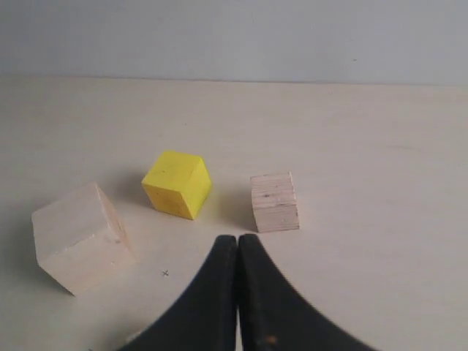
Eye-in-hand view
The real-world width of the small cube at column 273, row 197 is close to 1.9in.
